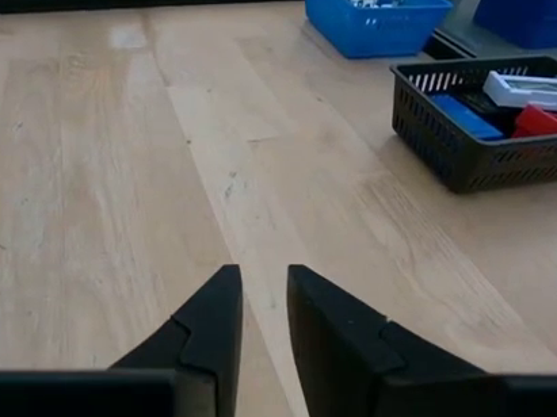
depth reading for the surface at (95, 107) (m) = 0.358
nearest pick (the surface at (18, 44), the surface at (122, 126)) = surface at (122, 126)
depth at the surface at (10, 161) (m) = 0.294
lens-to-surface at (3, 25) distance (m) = 0.462
